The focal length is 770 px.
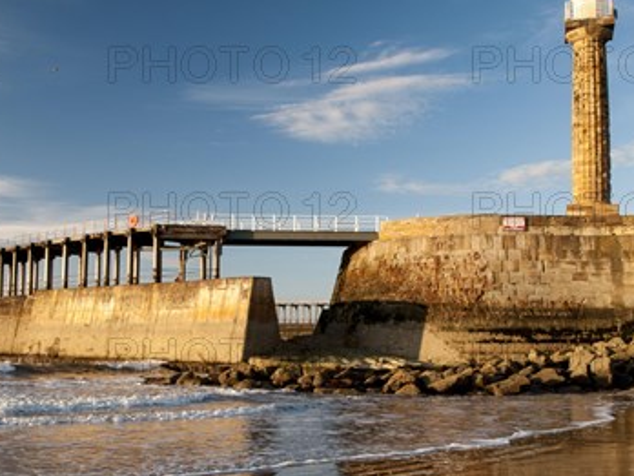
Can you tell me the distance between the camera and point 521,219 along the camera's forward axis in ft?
85.0

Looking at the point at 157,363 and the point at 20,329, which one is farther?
the point at 20,329

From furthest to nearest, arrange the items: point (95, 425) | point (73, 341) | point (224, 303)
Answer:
point (73, 341) > point (224, 303) > point (95, 425)

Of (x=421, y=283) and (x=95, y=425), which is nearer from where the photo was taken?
(x=95, y=425)

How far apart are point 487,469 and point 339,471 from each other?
1.41 m

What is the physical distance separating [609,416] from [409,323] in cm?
1394

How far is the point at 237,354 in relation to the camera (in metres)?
23.8

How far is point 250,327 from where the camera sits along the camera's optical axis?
23944 millimetres

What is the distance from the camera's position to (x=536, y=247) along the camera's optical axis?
25.6 meters

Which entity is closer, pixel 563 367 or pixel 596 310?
pixel 563 367

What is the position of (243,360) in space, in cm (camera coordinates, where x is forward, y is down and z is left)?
(2369, 381, 230)

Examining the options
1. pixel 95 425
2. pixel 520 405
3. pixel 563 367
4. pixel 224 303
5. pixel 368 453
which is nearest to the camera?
pixel 368 453

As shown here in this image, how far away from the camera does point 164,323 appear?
26.5 m

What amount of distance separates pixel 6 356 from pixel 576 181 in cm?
2692

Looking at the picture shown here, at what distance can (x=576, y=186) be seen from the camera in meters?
30.4

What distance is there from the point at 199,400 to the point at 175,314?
11.0 m

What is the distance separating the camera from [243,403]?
1478 cm

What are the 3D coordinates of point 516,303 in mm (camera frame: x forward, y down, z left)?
(25236, 2155, -6495)

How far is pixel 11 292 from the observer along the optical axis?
40455 mm

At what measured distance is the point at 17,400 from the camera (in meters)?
14.9

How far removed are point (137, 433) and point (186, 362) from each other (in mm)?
15050

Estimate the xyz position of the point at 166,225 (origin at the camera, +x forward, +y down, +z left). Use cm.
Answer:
(2969, -49, 587)

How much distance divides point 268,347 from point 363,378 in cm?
465
